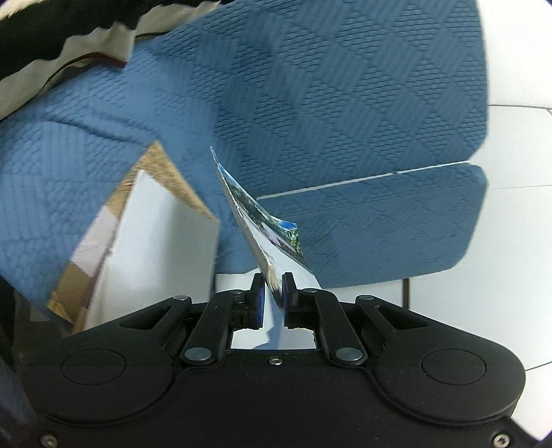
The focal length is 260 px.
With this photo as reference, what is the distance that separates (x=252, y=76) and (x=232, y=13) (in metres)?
0.113

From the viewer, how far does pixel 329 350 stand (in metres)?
0.061

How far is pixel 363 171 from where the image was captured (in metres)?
0.454

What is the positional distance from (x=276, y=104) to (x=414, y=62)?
239 millimetres

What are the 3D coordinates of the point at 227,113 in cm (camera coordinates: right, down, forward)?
(-8.1, -18.6, 42.0)

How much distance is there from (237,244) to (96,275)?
323 mm

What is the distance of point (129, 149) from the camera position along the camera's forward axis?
296mm

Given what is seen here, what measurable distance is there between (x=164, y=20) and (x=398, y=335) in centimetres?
46.0

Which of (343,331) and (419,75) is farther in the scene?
(419,75)

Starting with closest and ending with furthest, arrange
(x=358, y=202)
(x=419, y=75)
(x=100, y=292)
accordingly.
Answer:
(x=100, y=292) → (x=419, y=75) → (x=358, y=202)

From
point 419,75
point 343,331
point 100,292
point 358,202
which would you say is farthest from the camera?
point 358,202

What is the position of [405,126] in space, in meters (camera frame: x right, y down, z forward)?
(0.225, -0.157, 0.378)

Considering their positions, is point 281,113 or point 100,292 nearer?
point 100,292

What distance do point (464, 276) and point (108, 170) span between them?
0.906m

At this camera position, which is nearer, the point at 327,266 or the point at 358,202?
the point at 358,202

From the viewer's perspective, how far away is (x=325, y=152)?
444 mm

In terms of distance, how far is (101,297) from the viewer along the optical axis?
21.3 cm

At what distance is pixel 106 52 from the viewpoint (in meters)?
0.218

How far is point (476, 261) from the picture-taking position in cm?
61.9

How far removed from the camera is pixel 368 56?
31.0cm

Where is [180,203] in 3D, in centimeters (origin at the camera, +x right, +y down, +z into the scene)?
(-13.2, -2.2, 34.9)

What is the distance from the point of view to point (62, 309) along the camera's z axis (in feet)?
0.625

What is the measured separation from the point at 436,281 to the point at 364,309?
0.760m
